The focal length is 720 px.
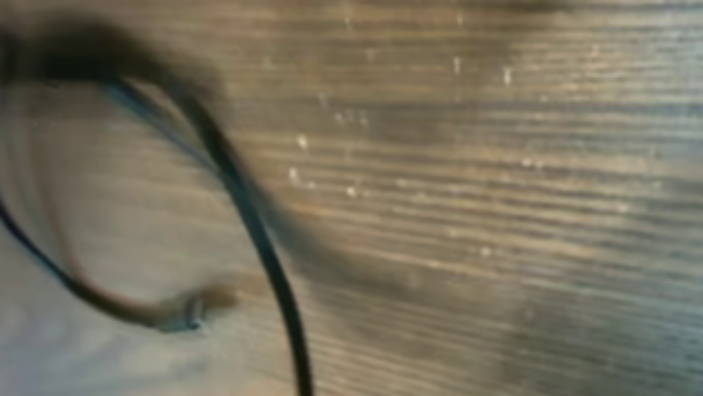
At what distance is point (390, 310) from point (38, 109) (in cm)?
15.7

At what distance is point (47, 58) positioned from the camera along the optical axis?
0.262m

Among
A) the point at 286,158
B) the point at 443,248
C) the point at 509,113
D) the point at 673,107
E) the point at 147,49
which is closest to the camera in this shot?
the point at 673,107

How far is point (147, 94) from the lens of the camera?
234mm

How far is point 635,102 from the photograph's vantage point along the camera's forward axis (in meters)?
0.140

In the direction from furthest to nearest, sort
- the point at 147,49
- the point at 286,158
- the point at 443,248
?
the point at 147,49 → the point at 286,158 → the point at 443,248

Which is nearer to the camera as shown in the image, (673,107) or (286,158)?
(673,107)

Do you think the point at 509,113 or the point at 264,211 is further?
the point at 264,211

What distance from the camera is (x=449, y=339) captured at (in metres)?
0.186

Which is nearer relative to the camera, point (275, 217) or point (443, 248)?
point (443, 248)

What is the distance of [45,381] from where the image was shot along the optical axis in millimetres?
337

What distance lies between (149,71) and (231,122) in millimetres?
35

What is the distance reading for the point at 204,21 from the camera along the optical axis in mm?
210

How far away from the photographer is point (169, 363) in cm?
27.1

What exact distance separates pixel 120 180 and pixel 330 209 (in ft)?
0.301

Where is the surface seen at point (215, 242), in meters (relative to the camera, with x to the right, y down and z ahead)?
(-0.042, 0.014, 0.234)

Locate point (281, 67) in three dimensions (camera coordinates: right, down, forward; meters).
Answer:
(-0.018, -0.034, 0.197)

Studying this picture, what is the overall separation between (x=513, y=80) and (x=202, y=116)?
102mm

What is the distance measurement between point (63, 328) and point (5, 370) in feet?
0.236

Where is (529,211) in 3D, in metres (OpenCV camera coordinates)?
(0.041, 0.003, 0.161)

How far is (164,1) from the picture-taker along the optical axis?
218mm

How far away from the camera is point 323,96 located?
7.51 inches
